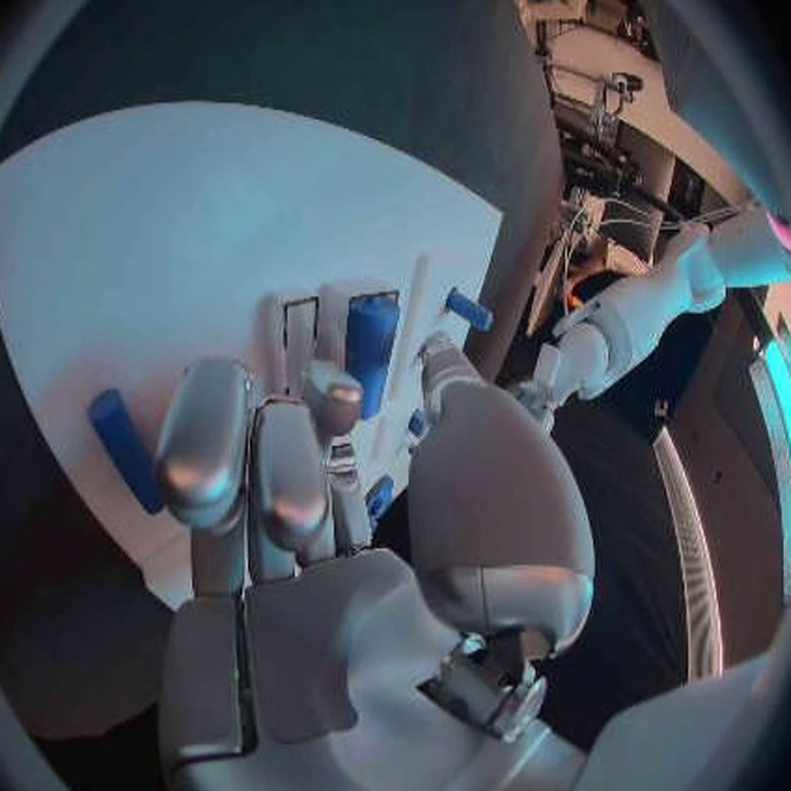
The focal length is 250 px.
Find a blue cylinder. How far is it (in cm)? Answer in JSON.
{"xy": [370, 323], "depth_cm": 12.9}
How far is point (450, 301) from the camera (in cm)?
22.8
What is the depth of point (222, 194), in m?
0.073
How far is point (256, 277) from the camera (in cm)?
10.0
